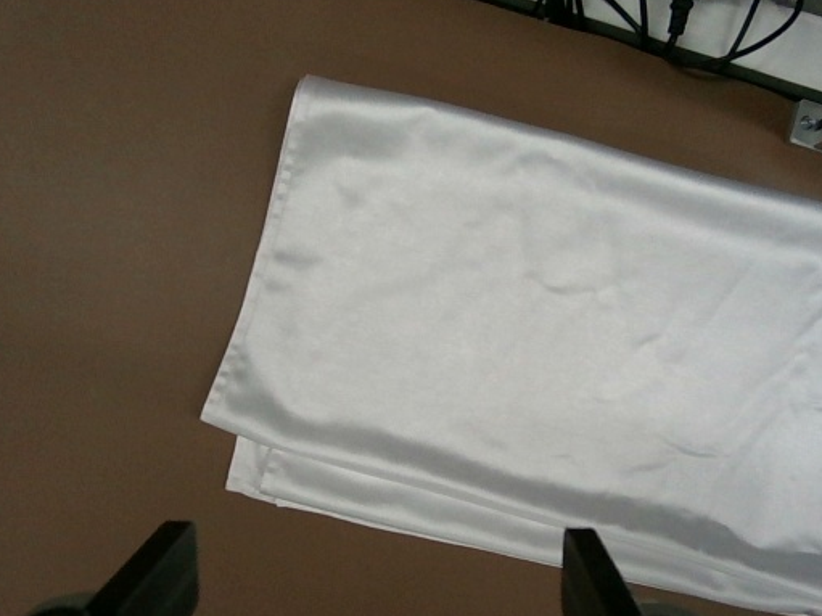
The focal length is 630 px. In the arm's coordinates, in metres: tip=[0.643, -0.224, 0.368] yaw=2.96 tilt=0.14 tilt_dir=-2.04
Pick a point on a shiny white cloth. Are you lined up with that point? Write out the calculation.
Shiny white cloth: at (513, 333)
Where the gripper would land: (392, 414)
Error right in the picture ≈ 0.105 m
Error up in the picture ≈ 0.065 m
Picture right, in the arm's axes = (cos(yaw), sin(yaw)) = (cos(2.96), sin(2.96)) = (-0.984, 0.181)
Picture up, in the arm's axes = (-sin(yaw), cos(yaw)) = (-0.181, -0.984)
Move = error right × picture right + error up × picture up = 0.105 × (-0.984, 0.181) + 0.065 × (-0.181, -0.984) = (-0.115, -0.045) m
New position = tip + move = (0.643, -0.224) + (-0.115, -0.045) = (0.528, -0.269) m
Length of the move = √((-0.115)² + (-0.045)²) = 0.123 m
Lined up (within 0.02 m)? 0.123 ≥ 0.02, so no
